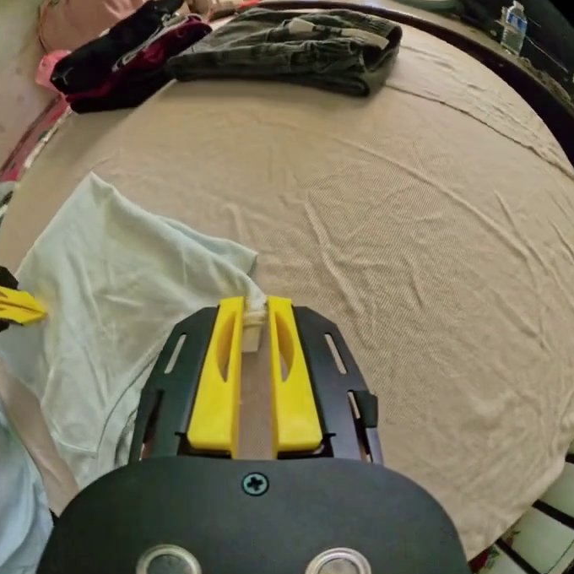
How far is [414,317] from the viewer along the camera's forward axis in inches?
6.62

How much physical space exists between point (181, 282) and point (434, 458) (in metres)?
0.25

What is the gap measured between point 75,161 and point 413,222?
538 mm

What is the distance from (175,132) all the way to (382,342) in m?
0.34

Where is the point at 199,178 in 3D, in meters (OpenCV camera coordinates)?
(-0.090, -0.117, 0.226)

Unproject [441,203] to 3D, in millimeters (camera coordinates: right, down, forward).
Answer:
(147, -79, 194)

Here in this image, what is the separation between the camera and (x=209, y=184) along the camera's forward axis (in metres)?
0.22

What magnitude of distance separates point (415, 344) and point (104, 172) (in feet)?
1.42

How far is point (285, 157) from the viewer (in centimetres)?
22.2

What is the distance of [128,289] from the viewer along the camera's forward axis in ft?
0.61

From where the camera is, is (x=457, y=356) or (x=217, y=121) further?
(x=217, y=121)

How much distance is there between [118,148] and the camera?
27.2 cm

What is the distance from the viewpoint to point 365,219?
19.4 centimetres

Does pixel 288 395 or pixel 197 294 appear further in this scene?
pixel 197 294

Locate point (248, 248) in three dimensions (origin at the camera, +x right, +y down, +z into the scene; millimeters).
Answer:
(-32, -33, 195)

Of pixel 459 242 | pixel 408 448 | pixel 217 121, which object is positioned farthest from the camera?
pixel 217 121

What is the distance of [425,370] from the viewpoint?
0.16m

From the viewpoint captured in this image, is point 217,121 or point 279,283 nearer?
point 279,283

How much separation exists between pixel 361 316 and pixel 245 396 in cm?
10.5

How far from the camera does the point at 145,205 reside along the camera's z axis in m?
0.22

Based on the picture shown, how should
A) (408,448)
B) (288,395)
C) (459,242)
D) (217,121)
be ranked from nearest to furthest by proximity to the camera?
(288,395), (408,448), (459,242), (217,121)

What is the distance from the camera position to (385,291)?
17.6cm

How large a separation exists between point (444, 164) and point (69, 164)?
1.945 feet
